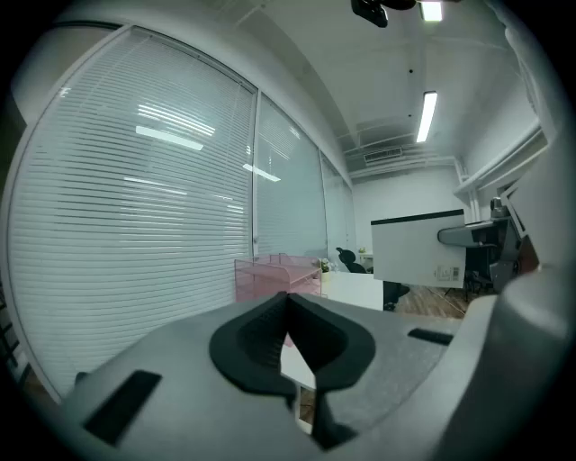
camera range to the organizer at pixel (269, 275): 18 in
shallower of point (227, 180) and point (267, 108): point (227, 180)
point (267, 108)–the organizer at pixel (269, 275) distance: 49 in
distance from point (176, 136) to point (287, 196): 31 in
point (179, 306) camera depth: 16 in
